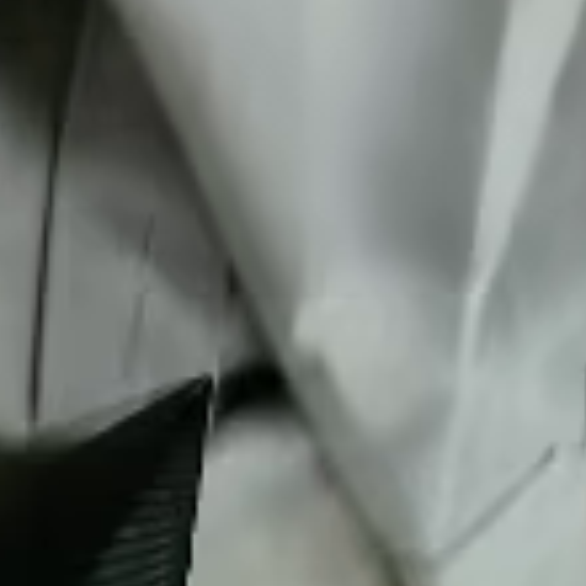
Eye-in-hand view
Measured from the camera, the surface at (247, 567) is 0.19 metres away.
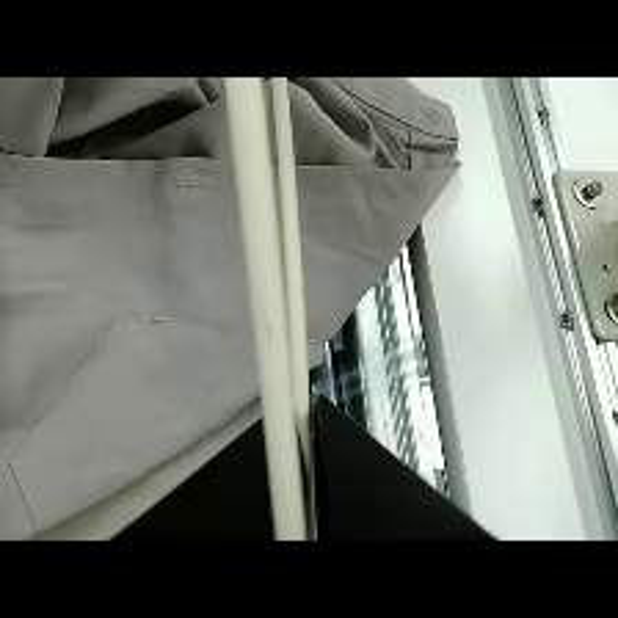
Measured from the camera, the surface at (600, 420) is 0.34 metres away.
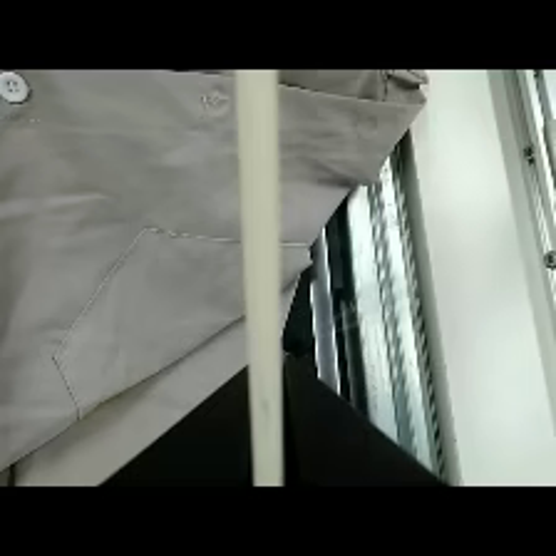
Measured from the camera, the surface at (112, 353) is 0.28 metres away.
